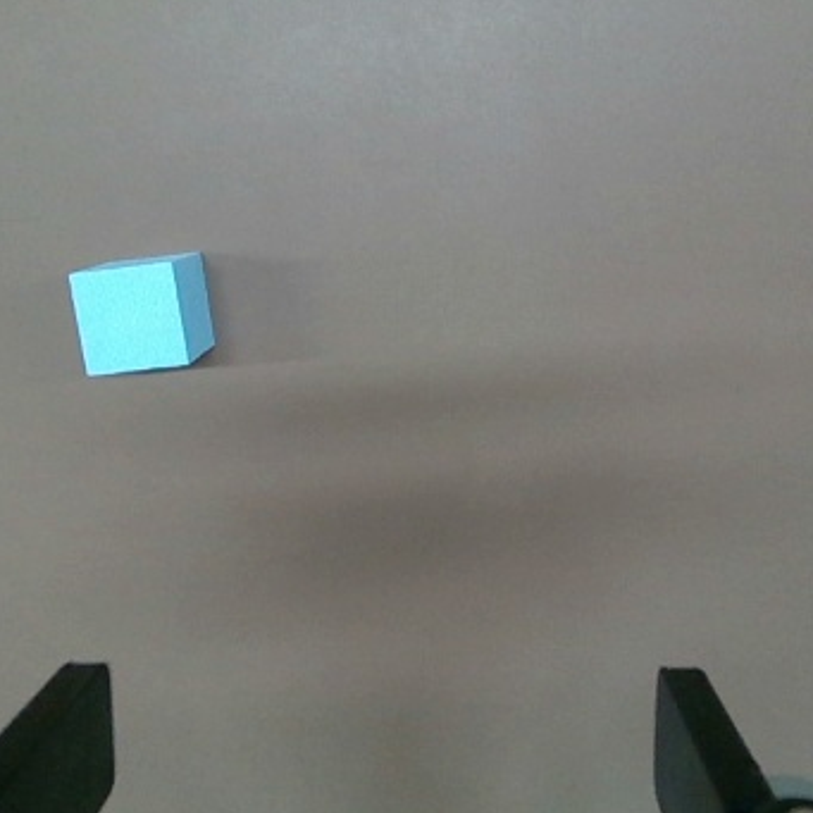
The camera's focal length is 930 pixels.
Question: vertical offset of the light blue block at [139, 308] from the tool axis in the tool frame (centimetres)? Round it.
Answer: 5 centimetres up.

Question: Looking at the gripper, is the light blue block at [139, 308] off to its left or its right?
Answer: Left.

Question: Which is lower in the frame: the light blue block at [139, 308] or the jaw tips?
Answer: The jaw tips.

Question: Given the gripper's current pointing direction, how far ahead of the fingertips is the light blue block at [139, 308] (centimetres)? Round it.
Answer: About 36 centimetres.

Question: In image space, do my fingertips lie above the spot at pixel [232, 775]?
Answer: Yes.

